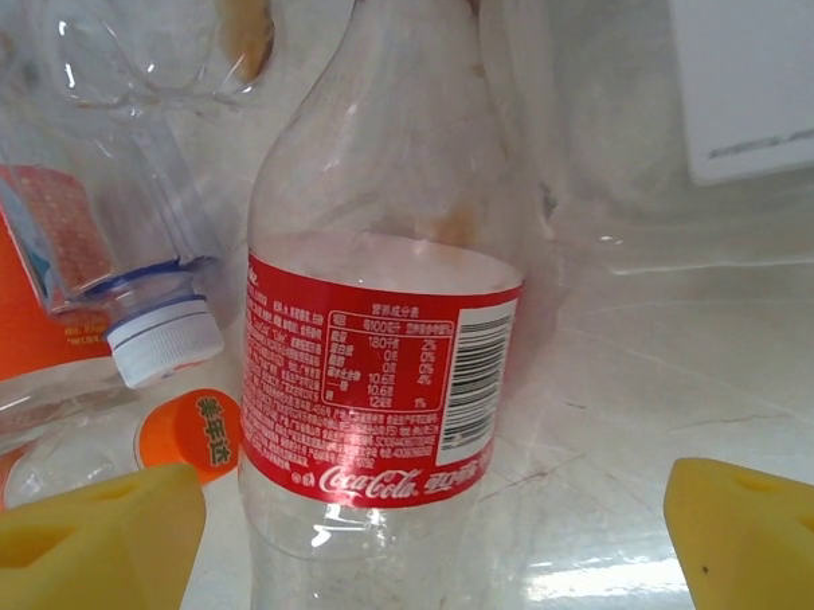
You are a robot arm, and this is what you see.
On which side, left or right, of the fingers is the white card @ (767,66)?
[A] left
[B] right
[B]

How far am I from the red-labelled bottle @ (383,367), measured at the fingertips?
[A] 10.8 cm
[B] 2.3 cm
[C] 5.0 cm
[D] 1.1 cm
[B]

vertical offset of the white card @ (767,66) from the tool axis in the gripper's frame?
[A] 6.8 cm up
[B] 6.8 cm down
[A]

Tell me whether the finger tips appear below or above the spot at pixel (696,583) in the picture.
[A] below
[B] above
[B]

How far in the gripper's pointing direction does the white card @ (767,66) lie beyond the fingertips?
0.7 cm

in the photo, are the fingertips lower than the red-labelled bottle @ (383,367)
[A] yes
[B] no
[A]

